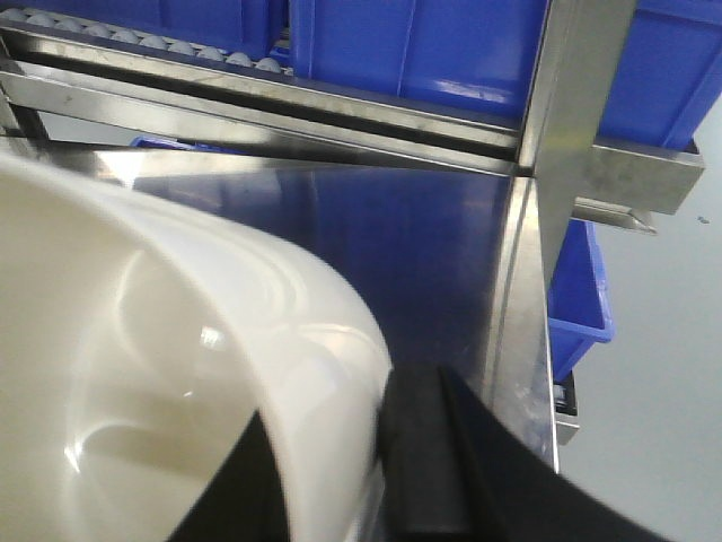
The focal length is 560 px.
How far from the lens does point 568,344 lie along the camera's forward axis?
105.4 centimetres

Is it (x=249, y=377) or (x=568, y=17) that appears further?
(x=568, y=17)

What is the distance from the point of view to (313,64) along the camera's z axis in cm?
61.1

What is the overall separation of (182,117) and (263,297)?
0.54m

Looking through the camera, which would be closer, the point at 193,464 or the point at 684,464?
the point at 193,464

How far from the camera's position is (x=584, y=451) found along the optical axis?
4.492ft

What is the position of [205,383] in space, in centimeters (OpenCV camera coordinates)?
(-4.6, 3.9, 16.7)

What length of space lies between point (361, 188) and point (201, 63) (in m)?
0.22

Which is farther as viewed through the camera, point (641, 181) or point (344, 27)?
point (641, 181)

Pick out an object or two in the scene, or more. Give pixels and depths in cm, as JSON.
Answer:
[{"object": "white bin", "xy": [169, 338], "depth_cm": 16.7}]

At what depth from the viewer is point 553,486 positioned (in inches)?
2.90

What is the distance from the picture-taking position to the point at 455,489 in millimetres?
81

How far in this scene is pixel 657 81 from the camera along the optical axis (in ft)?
1.92

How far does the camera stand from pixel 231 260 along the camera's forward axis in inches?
4.04

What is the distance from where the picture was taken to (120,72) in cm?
61.1

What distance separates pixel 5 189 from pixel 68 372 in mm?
57

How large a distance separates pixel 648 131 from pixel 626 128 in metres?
0.02

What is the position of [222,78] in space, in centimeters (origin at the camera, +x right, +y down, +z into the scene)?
(-14.7, -18.6, 59.7)
